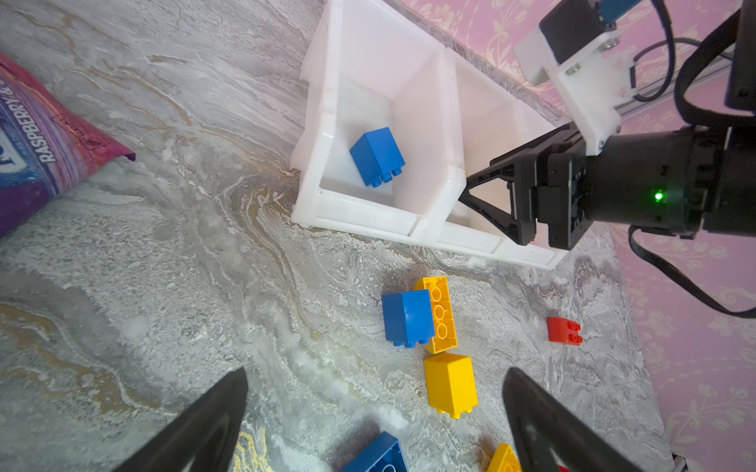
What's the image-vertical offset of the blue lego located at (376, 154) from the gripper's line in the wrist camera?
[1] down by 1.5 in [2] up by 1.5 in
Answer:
[2]
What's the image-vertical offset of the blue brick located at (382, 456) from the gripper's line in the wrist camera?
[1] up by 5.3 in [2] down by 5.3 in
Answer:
[2]
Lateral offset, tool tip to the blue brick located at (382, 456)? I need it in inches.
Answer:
Right by 0.2 in
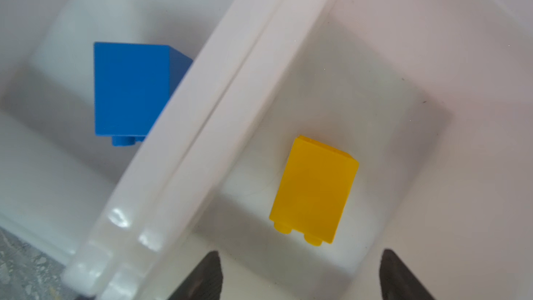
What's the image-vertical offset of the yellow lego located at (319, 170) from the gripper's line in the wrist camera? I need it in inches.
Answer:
Up by 0.7 in
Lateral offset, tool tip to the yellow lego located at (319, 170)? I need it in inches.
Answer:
Right by 0.4 in
